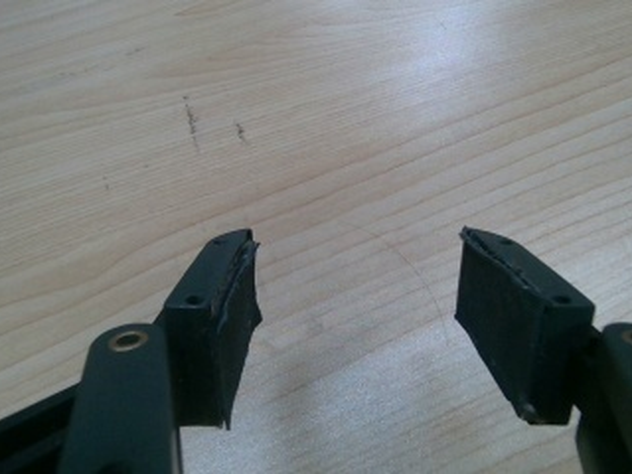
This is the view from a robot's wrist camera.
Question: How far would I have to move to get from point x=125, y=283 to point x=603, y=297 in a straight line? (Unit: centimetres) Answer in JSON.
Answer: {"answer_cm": 16.6}

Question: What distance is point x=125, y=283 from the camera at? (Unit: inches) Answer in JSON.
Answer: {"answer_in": 6.3}

